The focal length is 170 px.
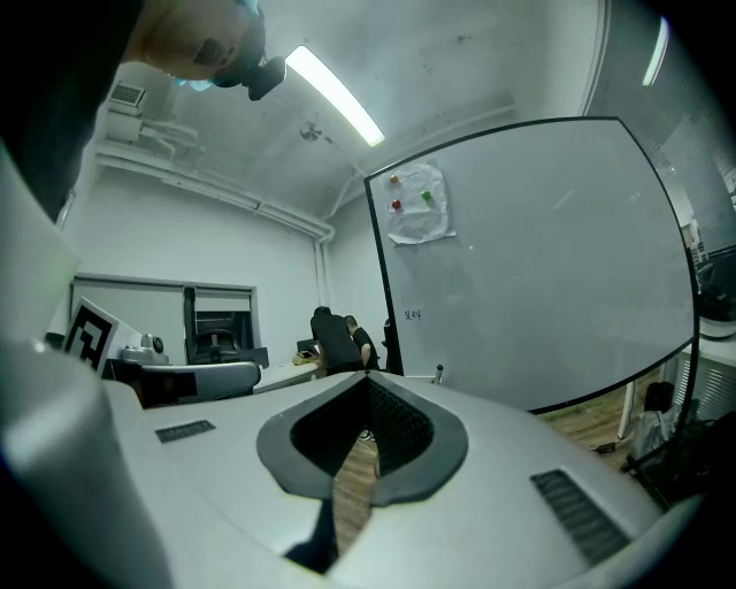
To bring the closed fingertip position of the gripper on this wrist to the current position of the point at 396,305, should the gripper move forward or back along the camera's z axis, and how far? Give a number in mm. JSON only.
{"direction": "forward", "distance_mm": 429}

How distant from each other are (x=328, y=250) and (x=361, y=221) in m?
0.85

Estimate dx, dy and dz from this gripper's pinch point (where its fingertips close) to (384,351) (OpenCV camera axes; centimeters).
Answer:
(24.5, 82.0, 226.1)

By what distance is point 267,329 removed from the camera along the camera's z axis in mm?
2101

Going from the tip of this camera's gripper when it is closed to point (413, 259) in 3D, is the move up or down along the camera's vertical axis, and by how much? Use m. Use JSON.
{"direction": "up", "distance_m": 0.146}

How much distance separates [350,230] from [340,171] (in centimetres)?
103.9

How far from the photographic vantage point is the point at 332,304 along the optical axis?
3.07 meters

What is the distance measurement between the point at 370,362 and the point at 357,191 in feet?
9.38

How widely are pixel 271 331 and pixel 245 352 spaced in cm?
49.3

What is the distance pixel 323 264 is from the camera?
314.3cm

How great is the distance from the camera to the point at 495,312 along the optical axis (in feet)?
1.31

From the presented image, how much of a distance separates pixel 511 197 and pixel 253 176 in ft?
10.50

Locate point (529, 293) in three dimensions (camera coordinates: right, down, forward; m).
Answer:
(0.421, 0.011, 0.356)

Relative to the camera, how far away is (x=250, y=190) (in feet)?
6.19

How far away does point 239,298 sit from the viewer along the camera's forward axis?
2.02 metres

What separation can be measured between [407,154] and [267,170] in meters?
2.19

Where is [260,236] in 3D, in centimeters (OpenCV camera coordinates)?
(-160.4, -79.8, 230.0)

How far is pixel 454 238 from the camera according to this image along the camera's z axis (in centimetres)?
45.9

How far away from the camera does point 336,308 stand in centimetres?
303.5

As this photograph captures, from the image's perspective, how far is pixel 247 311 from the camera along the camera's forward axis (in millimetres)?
2078

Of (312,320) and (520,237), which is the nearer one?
(520,237)

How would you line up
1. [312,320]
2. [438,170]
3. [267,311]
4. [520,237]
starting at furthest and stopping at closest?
[267,311]
[312,320]
[438,170]
[520,237]

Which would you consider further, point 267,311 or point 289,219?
point 289,219

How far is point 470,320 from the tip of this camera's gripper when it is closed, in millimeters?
432

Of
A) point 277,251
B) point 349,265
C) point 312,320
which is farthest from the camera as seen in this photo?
point 349,265

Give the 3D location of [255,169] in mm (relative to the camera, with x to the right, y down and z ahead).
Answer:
(-1702, -1828, 2060)

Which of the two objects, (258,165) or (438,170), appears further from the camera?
(258,165)
